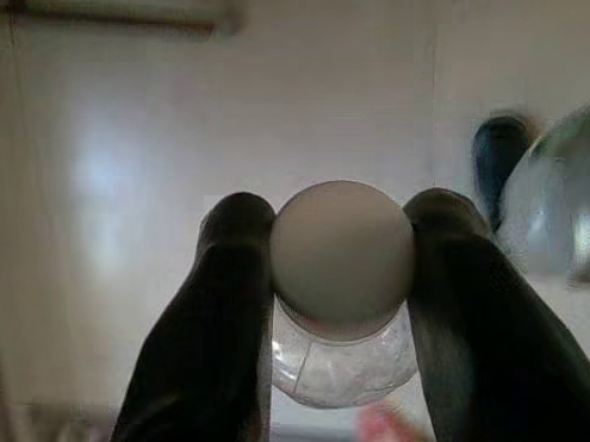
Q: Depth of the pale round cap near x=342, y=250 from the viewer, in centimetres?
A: 8.5 centimetres
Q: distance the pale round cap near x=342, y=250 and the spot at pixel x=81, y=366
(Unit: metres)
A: 0.912 metres
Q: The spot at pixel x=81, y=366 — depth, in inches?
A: 34.3 inches
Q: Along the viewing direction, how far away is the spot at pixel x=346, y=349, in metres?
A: 0.104 metres
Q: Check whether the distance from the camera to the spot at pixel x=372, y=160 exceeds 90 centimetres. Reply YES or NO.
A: NO
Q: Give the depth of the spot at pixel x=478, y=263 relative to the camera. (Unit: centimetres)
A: 7.1 centimetres
